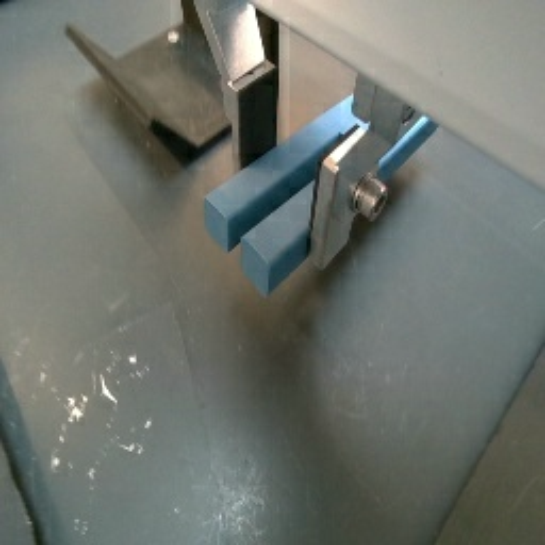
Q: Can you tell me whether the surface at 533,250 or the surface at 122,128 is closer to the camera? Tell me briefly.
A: The surface at 533,250.
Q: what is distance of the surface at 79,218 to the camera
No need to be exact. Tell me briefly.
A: Looks like 210 mm.
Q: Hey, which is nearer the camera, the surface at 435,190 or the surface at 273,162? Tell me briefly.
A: the surface at 273,162
